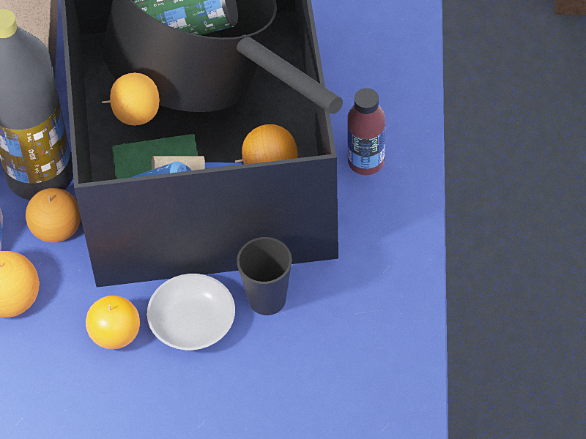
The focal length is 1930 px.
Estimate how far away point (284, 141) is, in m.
2.31
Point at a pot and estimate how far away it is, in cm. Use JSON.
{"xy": [202, 59], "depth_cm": 232.4}
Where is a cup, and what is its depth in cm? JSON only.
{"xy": [265, 274], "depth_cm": 234.3}
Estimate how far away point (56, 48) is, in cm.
257.0
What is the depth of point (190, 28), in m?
2.40
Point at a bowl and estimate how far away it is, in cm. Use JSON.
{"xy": [190, 312], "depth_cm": 233.9}
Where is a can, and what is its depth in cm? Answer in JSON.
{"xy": [193, 14], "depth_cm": 239.0}
